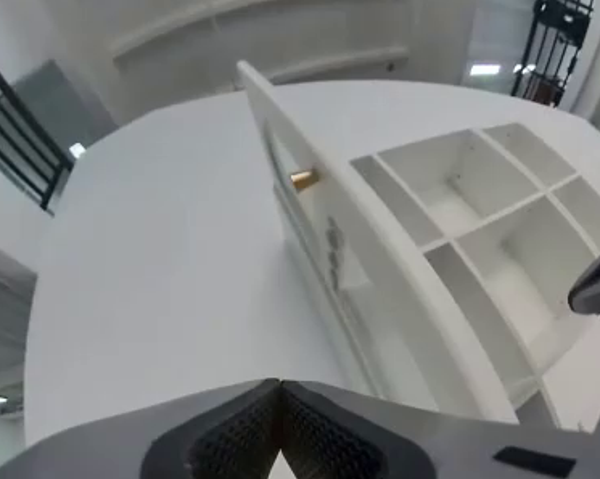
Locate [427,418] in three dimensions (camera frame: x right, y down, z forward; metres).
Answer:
(0.042, 0.055, 0.061)

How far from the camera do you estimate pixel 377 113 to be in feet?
4.096

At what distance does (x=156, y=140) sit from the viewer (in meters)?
1.435

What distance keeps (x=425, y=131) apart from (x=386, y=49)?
427.6 centimetres

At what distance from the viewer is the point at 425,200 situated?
0.847 m

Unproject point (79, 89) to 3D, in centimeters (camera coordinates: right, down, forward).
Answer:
(-237.5, -176.3, 186.5)

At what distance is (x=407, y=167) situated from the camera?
741 millimetres

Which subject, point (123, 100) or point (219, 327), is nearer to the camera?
point (219, 327)

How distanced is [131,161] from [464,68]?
595.5 centimetres

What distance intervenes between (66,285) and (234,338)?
0.920m

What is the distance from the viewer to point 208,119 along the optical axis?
1.474m

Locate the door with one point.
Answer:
(298, 225)

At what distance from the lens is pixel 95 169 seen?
139.4 cm

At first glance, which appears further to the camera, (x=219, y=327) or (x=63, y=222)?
(x=63, y=222)

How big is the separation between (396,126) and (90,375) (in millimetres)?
1714

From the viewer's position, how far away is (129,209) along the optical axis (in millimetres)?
1043

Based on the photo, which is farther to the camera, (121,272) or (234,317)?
(121,272)

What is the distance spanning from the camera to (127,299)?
755 mm
